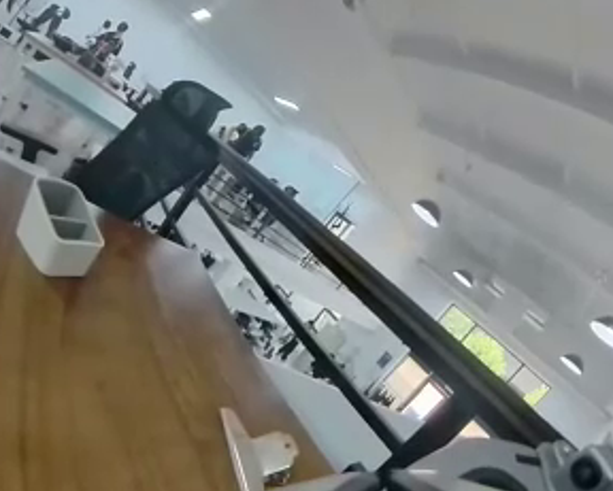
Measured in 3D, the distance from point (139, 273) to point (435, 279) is 607 cm.
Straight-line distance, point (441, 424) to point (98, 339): 56 cm.
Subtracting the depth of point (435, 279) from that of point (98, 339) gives -557 cm.
